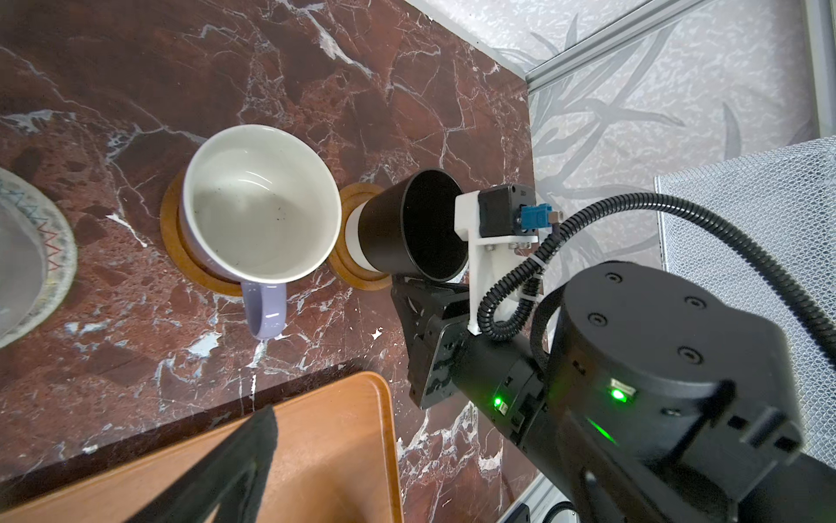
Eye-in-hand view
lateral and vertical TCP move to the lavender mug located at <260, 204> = left 0.130 metres, up 0.016 metres
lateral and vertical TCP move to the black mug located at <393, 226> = left 0.015 metres, up 0.007 metres
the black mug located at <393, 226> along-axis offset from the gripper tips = 0.154 metres
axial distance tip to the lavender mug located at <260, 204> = 0.183 metres
